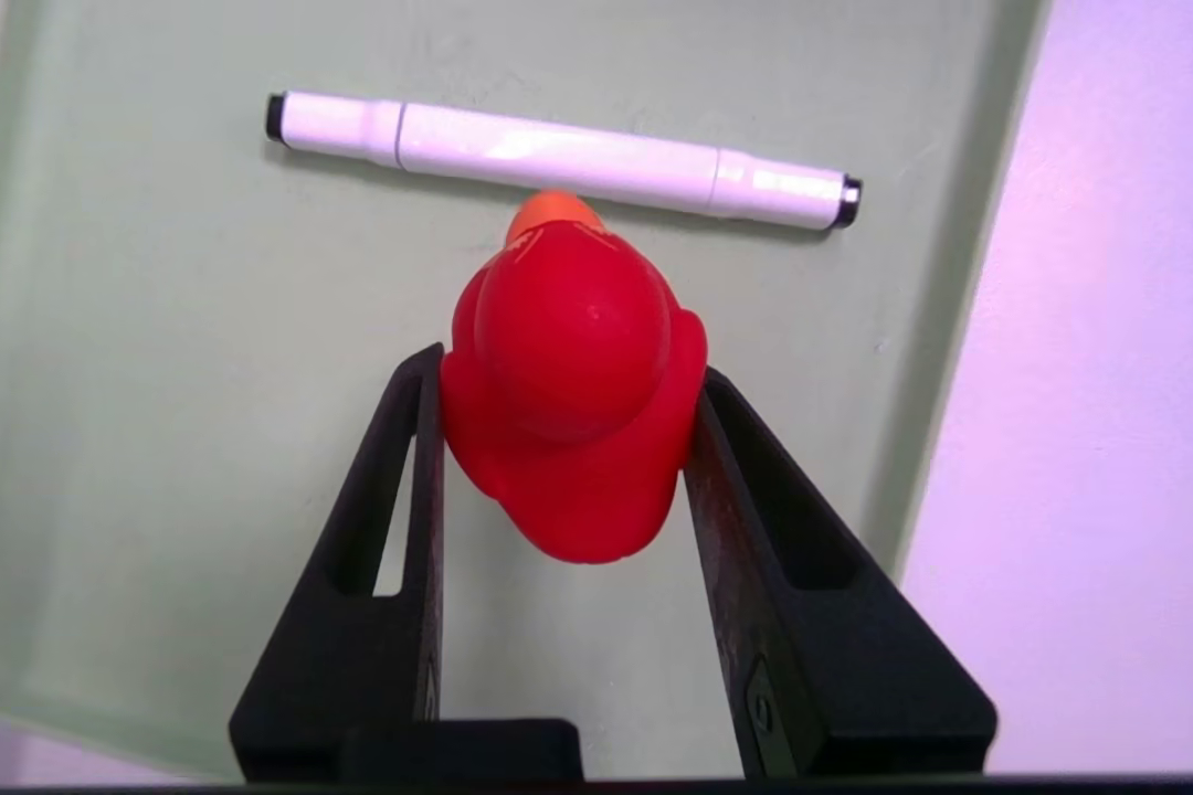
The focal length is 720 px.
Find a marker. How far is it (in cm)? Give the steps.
Location: (424, 139)
Edge pixels: (268, 115), (859, 203)
Size in the image = √((859 - 268)² + (203 - 115)²) = 598 px
Real size ≈ 14.9 cm
Depth = focal length × real size / size in the image = 720 × 14.9 / 598 = 17.9 cm
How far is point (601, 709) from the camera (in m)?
0.19
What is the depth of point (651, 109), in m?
0.19
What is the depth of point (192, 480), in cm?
20.3
